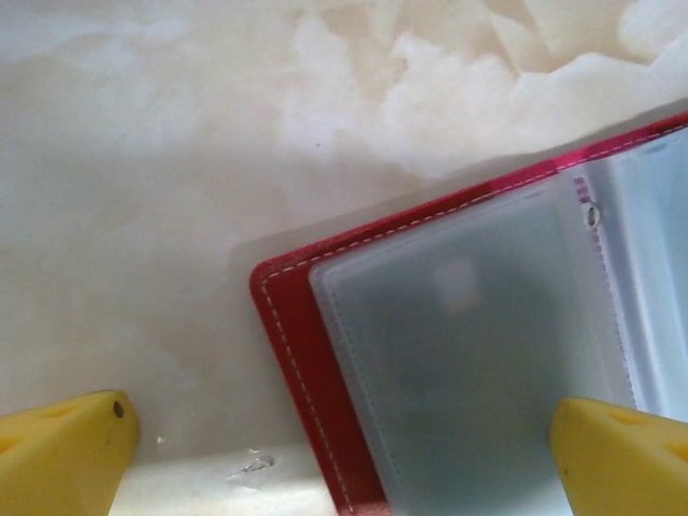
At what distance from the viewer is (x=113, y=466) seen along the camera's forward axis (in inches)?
3.49

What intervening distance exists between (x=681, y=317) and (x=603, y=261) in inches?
1.17

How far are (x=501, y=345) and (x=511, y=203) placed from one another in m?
0.033

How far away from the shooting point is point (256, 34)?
0.289 ft

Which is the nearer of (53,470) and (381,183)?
(53,470)

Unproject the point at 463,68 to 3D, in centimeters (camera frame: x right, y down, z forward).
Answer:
(2.9, -4.4, 9.5)

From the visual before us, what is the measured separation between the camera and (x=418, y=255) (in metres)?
0.092

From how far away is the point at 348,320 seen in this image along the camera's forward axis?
0.305 ft

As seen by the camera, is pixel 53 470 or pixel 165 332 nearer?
pixel 53 470

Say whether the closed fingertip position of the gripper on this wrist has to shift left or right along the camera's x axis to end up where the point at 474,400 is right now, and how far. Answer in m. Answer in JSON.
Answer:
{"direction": "right", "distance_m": 0.031}

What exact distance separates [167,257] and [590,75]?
4.21 inches

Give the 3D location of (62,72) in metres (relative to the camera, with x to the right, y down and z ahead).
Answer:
(-0.055, -0.038, 0.084)

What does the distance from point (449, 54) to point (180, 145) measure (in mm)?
63

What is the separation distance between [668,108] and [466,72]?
0.054 metres

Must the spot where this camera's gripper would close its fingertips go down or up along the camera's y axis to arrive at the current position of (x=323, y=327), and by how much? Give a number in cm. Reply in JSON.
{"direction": "up", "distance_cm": 2.0}

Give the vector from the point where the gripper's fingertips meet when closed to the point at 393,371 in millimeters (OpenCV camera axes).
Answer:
(12, -10, 1)

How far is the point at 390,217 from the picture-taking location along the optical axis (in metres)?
0.097

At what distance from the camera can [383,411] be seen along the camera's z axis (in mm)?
97

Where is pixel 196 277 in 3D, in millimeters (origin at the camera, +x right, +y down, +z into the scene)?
(-31, 4, 93)

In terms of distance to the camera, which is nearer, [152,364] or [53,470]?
[53,470]

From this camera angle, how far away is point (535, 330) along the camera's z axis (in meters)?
0.099

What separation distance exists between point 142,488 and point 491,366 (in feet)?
0.281

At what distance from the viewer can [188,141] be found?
0.089 m

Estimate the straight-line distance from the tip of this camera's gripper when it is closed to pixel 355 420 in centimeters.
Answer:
0.6

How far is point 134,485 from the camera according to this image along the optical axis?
0.096m
